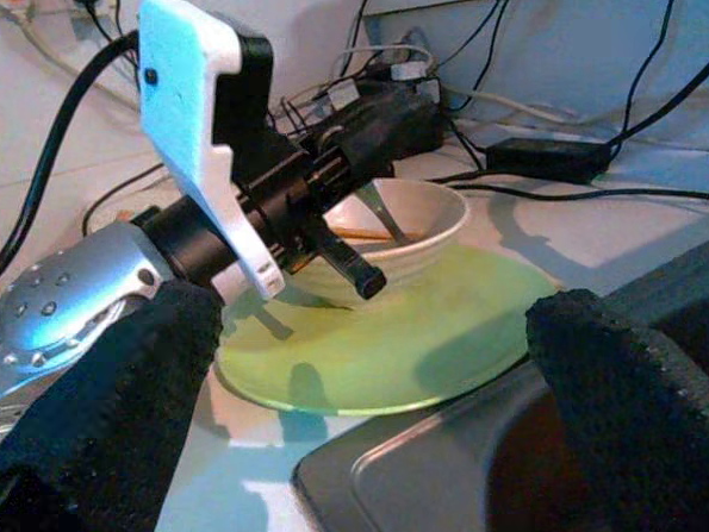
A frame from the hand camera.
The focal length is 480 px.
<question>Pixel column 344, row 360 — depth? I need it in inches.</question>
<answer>11.9 inches</answer>
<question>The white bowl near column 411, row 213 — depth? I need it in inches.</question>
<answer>15.3 inches</answer>
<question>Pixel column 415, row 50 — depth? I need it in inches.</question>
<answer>29.0 inches</answer>
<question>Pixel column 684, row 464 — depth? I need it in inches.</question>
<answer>2.5 inches</answer>
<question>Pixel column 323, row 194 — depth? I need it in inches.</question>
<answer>8.2 inches</answer>
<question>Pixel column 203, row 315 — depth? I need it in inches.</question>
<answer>3.7 inches</answer>
